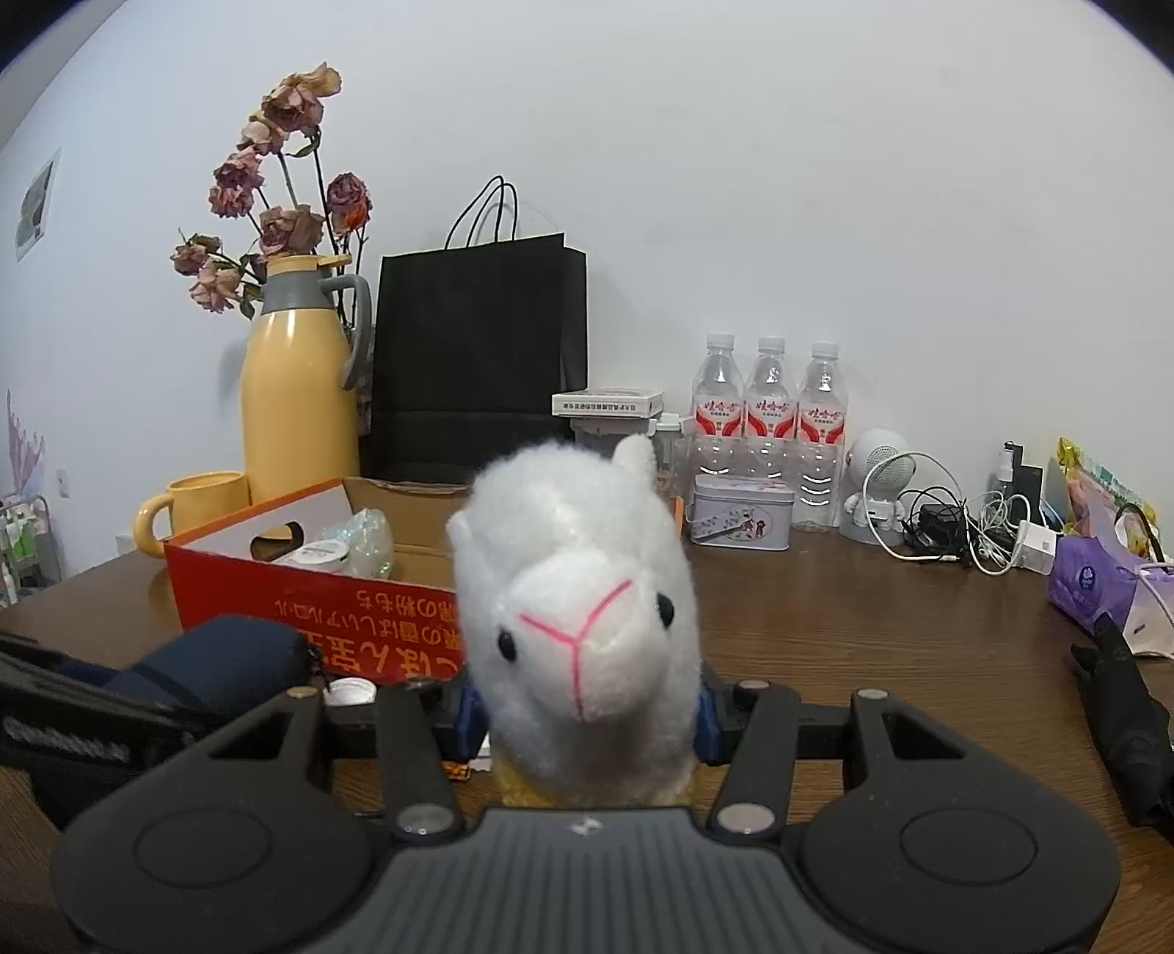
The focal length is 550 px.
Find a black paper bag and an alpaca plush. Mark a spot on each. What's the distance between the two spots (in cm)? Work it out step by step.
Black paper bag: pixel (478, 329), depth ~ 58.4 cm
Alpaca plush: pixel (577, 604), depth ~ 8.2 cm
Difference across the image ~ 26.8 cm
Depth difference = 58.4 - 8.2 = 50.2 cm
Straight-line distance = sqrt(difference across the image**2 + depth difference**2) = sqrt(26.8**2 + 50.2**2) = 56.9 cm
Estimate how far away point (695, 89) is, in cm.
53.7
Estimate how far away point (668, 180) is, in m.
0.586
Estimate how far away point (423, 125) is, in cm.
62.2
